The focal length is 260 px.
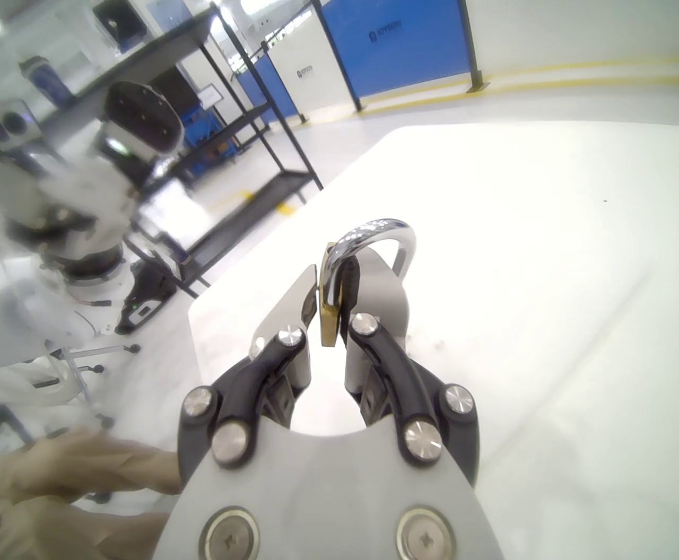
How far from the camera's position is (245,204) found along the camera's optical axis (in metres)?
1.345

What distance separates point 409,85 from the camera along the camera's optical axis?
232.7cm

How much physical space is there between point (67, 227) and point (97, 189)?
3.6 cm

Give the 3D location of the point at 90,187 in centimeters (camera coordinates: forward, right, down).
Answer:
(18.5, -18.3, -6.4)

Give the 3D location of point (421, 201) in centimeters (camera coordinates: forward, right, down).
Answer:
(35.4, 12.6, -9.8)

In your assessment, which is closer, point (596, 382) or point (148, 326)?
point (596, 382)

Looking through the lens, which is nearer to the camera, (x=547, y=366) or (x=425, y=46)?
(x=547, y=366)

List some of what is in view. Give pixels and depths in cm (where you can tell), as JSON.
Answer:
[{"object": "silver shackle", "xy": [371, 238]}, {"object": "brass padlock", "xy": [328, 317], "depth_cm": 11.5}]

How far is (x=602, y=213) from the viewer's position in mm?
218

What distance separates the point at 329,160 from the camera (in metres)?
2.455

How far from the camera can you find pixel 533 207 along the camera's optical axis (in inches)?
10.24

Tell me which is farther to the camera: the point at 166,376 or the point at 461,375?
the point at 166,376

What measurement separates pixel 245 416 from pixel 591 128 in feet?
1.537

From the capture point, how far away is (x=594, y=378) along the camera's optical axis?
0.499 feet

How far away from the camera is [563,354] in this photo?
170mm

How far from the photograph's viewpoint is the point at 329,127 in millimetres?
3149

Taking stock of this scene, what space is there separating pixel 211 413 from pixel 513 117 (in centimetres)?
201.4

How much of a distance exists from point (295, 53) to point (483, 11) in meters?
2.244
